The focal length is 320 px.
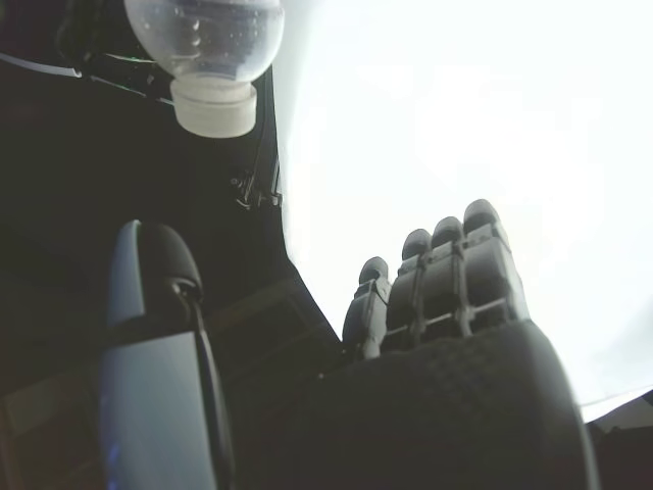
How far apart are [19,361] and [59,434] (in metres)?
1.754

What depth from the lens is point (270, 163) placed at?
1.585ft

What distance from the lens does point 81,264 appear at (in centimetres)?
60.9

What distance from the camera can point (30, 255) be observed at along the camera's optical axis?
0.546 m

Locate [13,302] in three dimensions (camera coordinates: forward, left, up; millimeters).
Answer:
(587, 645, -105)

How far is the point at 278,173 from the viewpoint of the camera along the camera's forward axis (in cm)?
49.8

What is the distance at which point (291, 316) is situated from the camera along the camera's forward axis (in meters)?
2.354

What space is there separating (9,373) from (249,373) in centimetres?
154.3

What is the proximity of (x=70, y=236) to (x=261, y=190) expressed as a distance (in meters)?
0.382

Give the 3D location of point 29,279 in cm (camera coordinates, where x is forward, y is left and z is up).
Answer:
(57.4, 59.8, -5.8)

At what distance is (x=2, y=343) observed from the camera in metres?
0.630

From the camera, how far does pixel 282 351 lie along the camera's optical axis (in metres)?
2.219

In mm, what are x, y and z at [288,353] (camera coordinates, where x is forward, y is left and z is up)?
(2217, 410, -728)

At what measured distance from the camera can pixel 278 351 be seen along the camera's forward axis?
7.267ft

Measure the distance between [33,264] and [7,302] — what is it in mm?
106

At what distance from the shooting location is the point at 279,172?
49.7cm
